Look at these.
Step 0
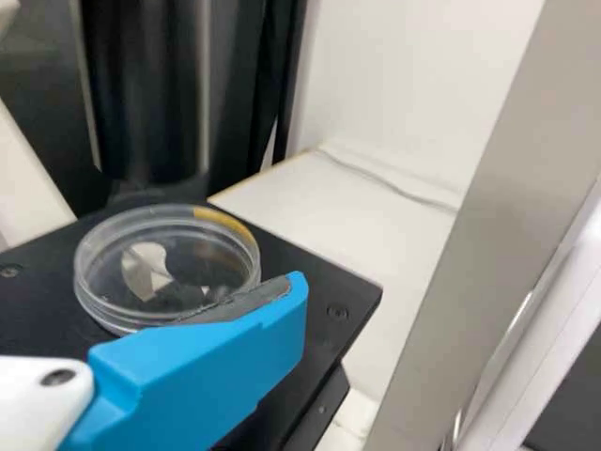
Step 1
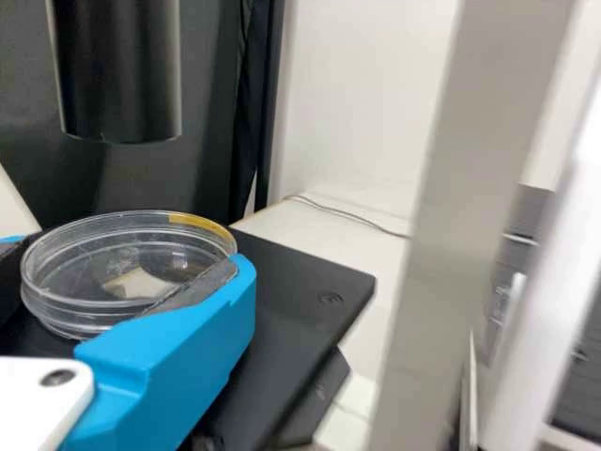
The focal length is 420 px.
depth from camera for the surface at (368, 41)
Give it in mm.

800

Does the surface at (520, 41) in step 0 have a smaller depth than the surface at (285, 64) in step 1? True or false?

true

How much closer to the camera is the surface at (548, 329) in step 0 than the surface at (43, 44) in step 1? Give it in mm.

351

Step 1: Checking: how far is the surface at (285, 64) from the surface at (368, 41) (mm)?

176

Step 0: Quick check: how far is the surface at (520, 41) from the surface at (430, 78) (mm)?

153

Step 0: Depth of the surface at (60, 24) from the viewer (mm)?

521

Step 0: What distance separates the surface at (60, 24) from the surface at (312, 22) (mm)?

480

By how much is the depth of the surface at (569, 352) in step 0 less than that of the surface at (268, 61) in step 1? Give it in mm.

678

